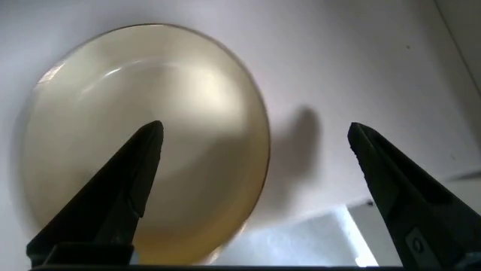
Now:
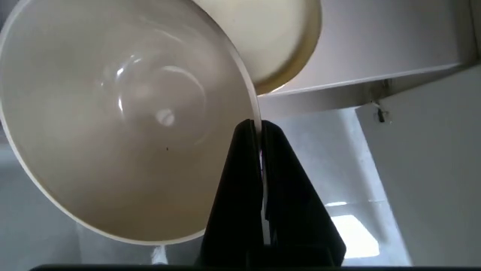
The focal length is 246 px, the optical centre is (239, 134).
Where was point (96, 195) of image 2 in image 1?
out of view
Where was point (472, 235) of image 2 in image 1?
out of view
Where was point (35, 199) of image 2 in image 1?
out of view
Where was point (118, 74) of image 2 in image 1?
out of view
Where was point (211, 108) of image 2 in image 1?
out of view
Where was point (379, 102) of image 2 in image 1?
hidden
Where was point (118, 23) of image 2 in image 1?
out of view
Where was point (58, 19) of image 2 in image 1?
out of view
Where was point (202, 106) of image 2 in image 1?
out of view
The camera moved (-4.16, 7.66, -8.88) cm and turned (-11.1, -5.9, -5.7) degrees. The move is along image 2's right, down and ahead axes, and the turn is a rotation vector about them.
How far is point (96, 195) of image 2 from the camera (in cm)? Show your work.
Match in image 1: out of view, so can't triangulate
Depth by eye ≈ 16.1 cm
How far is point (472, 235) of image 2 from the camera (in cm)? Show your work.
Match in image 1: out of view, so can't triangulate
Depth by eye ≈ 29.4 cm
